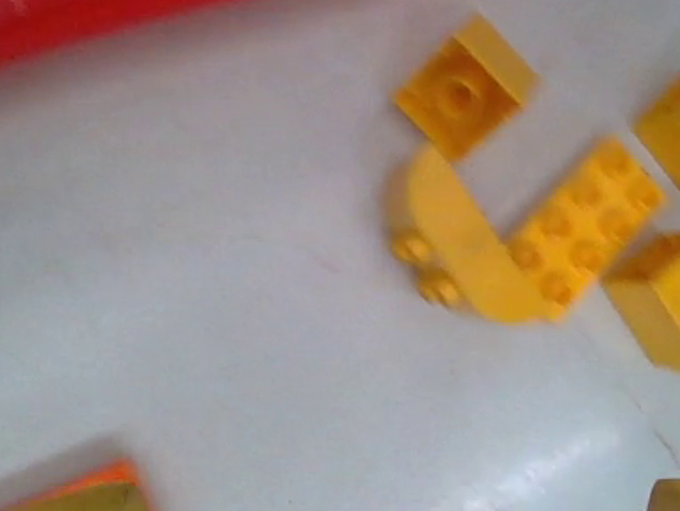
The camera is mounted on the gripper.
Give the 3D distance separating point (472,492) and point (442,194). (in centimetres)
10.5 cm

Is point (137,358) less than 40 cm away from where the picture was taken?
yes

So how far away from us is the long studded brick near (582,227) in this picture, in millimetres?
237 mm

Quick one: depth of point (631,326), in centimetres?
24.6 cm

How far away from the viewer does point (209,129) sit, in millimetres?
225 mm

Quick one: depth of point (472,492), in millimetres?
236 mm

